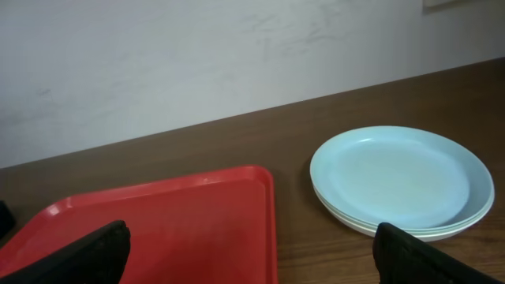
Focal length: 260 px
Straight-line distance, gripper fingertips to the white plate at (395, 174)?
11.7 in
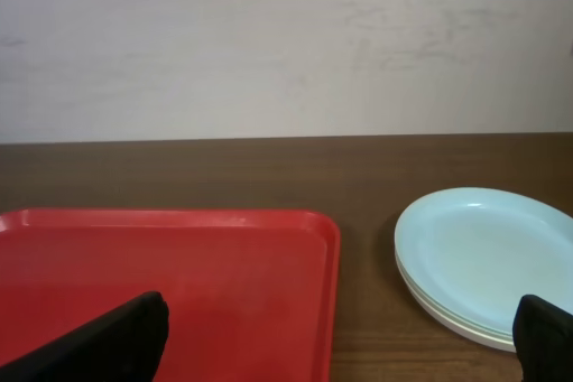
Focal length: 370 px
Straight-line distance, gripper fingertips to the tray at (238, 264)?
11.2 in
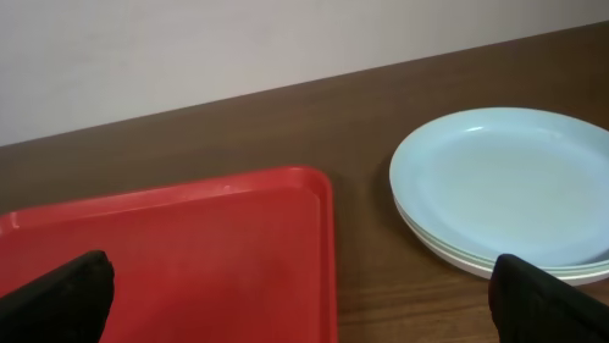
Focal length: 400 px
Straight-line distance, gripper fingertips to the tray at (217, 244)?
11.1 in
